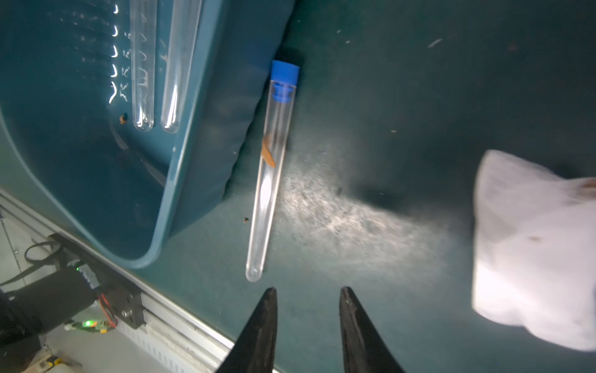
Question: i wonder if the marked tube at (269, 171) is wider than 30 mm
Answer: No

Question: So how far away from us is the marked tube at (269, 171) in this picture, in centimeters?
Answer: It's 15.2 cm away.

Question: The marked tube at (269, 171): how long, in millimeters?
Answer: Estimated 170 mm.

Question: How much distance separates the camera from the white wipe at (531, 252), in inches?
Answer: It's about 3.9 in away.

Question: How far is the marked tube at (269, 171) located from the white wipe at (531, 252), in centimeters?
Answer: Looks like 14.9 cm.

